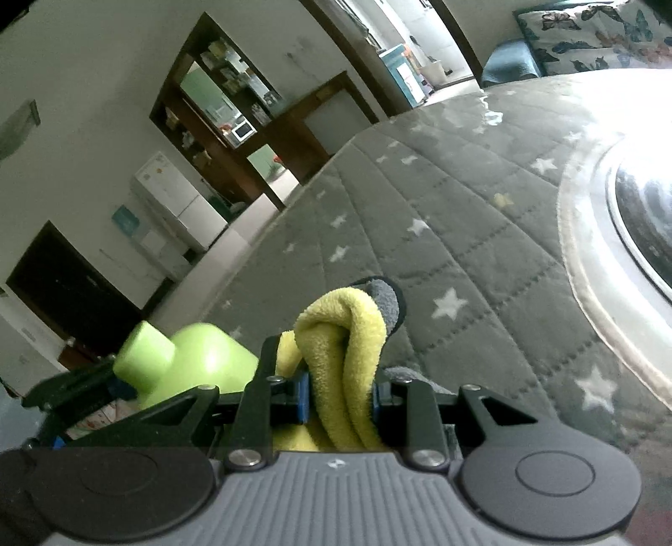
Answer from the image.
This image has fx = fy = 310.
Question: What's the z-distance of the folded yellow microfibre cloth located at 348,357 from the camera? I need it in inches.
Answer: approximately 4.2 inches

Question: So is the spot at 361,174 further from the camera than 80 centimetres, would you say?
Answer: no

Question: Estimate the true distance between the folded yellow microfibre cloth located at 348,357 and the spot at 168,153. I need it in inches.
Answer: approximately 178.1 inches

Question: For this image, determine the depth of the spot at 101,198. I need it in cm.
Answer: approximately 304.6 centimetres

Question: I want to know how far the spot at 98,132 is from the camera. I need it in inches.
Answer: approximately 110.3 inches

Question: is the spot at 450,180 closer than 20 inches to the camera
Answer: yes

